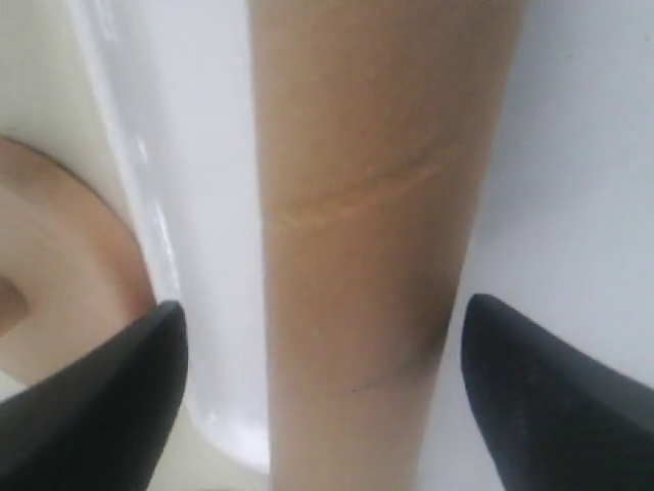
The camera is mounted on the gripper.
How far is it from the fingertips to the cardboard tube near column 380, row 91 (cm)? 6.5 cm
